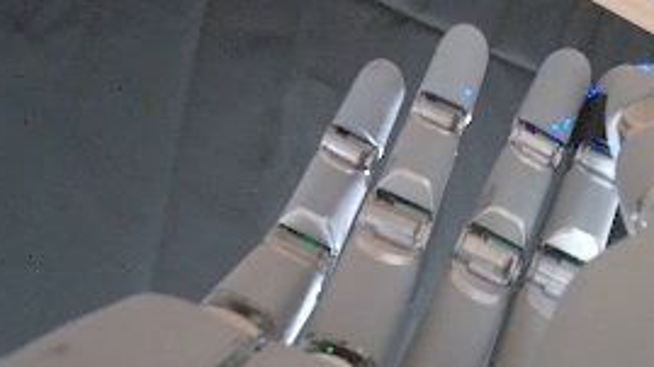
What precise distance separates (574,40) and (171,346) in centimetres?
57.7

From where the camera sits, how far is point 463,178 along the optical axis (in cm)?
58.3

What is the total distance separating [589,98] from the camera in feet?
0.422

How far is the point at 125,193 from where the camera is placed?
640 millimetres

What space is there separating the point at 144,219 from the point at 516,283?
0.573 metres

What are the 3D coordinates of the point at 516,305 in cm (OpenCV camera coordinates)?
(4.2, 2.5, 11.2)

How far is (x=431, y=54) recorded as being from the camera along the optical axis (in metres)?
0.575

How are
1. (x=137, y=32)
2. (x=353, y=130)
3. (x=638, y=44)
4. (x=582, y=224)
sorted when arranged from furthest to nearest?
(x=137, y=32)
(x=638, y=44)
(x=353, y=130)
(x=582, y=224)

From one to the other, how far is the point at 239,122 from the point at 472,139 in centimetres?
24.4

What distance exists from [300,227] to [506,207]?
1.84 inches

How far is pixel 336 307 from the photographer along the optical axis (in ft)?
0.352

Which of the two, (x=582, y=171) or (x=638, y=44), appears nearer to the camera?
(x=582, y=171)

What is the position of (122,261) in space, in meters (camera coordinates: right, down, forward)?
(-0.211, 0.082, 0.652)

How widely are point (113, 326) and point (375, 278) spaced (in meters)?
0.051

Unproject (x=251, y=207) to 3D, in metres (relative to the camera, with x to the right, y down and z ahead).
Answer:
(-0.075, 0.027, 0.622)

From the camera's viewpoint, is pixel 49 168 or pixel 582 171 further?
pixel 49 168

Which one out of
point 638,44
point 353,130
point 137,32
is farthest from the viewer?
point 137,32

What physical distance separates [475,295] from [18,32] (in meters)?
0.623

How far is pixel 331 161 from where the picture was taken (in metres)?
0.134

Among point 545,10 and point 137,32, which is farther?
point 137,32

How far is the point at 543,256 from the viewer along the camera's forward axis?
0.116m

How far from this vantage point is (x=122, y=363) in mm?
71

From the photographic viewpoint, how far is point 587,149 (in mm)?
124
